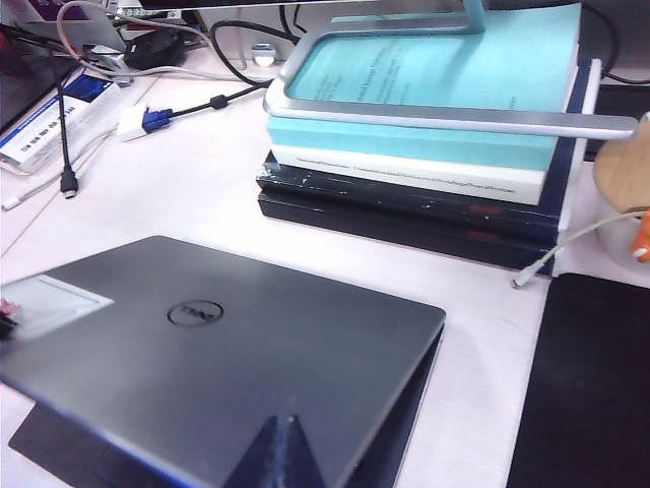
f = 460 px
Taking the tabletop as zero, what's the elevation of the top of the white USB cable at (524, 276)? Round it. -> It reaches 8 cm.
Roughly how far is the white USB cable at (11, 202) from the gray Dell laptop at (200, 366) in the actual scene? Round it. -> The distance is about 52 cm.
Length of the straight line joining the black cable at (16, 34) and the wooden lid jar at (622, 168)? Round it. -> About 99 cm.
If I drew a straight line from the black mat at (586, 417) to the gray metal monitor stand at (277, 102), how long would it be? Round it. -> It's about 36 cm.
